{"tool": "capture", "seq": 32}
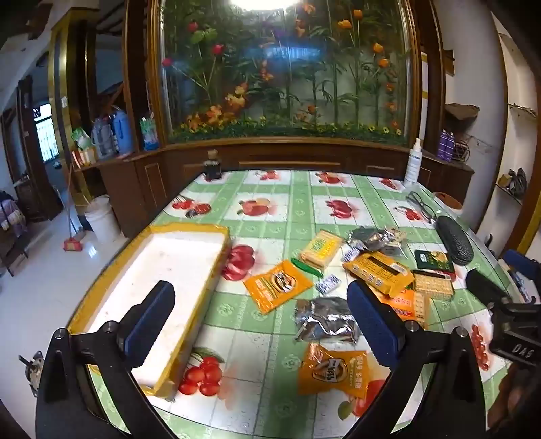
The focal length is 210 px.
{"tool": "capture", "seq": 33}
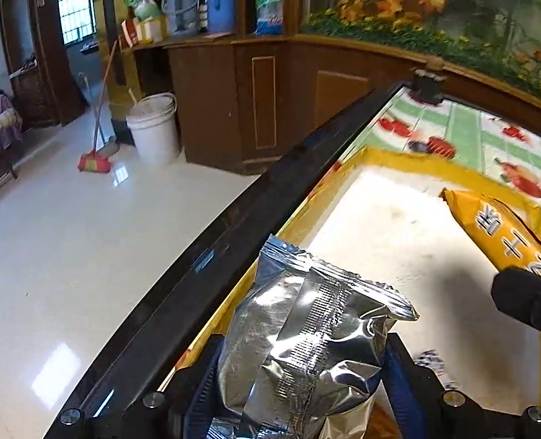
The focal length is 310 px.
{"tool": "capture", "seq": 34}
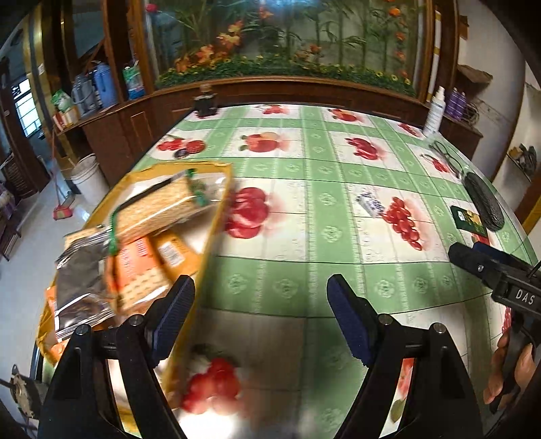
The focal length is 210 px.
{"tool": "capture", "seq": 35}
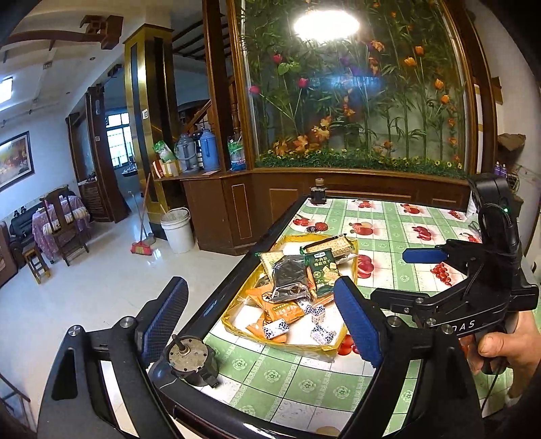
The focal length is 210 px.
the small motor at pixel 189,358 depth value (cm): 21
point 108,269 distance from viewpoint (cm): 179
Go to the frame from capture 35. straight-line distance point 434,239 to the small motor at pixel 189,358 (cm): 66
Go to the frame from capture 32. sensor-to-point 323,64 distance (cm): 101
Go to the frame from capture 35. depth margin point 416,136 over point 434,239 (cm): 63
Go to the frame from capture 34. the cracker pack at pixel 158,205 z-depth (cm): 18
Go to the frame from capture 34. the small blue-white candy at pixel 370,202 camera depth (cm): 26
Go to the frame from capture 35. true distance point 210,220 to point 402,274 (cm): 161
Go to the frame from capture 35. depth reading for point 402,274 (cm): 37
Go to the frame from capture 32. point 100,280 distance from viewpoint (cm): 26
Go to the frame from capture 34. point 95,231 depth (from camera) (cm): 17
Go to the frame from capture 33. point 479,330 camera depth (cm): 16
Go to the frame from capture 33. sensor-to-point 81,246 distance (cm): 132
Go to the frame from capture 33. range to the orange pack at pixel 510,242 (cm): 9
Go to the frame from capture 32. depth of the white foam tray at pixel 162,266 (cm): 34
